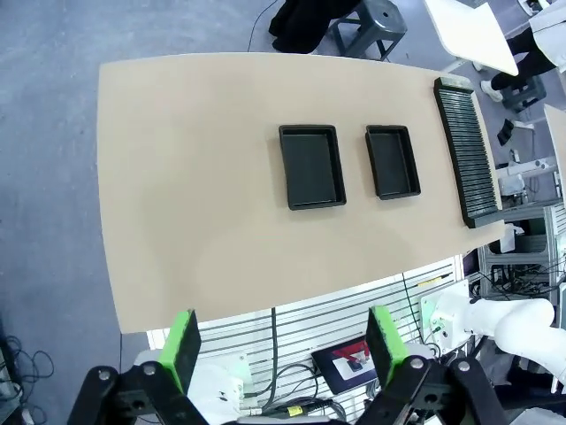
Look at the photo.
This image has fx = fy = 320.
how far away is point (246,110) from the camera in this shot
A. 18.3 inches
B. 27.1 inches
B
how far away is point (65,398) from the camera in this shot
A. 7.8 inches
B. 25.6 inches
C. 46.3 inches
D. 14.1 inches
C
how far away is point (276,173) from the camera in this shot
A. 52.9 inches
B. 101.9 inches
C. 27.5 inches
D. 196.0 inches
C
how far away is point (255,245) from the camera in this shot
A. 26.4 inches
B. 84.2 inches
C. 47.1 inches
A
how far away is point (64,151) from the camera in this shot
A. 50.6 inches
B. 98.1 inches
A
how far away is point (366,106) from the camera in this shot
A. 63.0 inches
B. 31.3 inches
B
